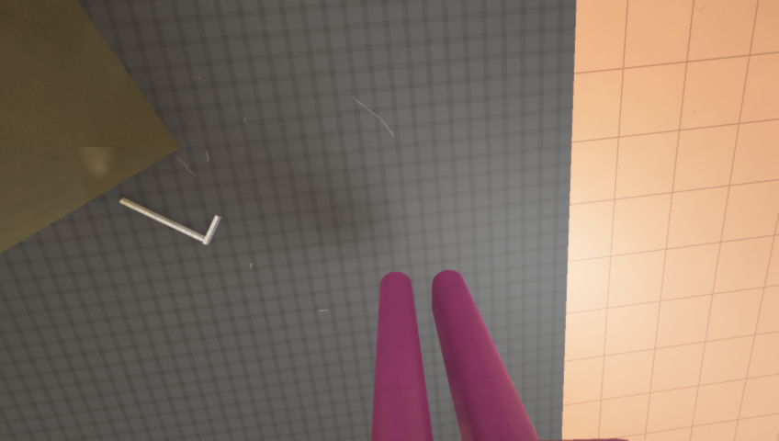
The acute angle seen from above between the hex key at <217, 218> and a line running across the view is 30°.
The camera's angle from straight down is 14°.
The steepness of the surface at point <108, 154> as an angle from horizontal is 90°.
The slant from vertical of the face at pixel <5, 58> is 0°.
